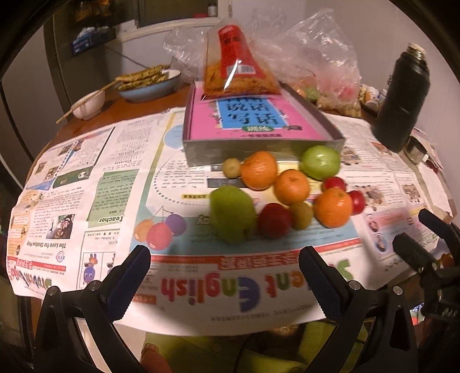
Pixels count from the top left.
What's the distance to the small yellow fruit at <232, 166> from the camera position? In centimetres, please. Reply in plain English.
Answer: The camera sees the small yellow fruit at <232, 166> at a depth of 19.5cm.
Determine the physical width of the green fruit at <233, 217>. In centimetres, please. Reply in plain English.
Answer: The breadth of the green fruit at <233, 217> is about 3.8cm.
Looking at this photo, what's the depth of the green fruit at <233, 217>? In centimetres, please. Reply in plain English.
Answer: From the viewpoint of this photo, the green fruit at <233, 217> is 13.9cm away.
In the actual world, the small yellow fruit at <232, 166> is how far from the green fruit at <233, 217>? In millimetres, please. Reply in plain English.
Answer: The real-world distance between the small yellow fruit at <232, 166> and the green fruit at <233, 217> is approximately 74mm.
